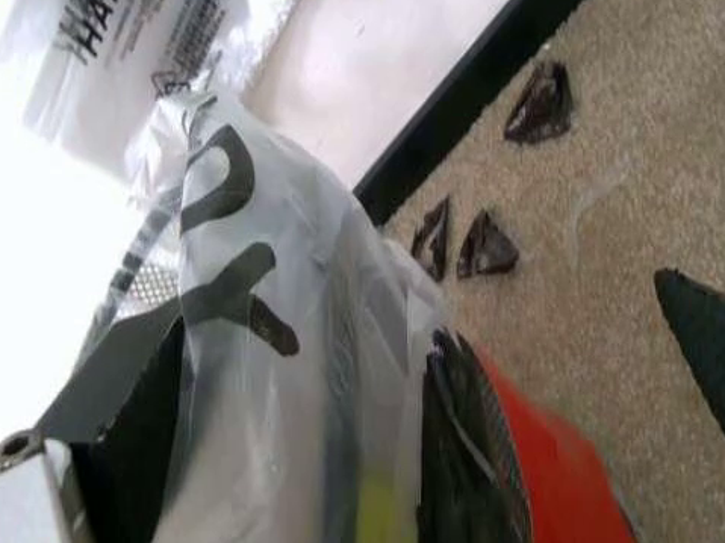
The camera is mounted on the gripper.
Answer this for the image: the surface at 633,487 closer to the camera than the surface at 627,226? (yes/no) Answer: Yes.
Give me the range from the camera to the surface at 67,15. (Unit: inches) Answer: 13 inches.
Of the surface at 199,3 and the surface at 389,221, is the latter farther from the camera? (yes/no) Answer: Yes.
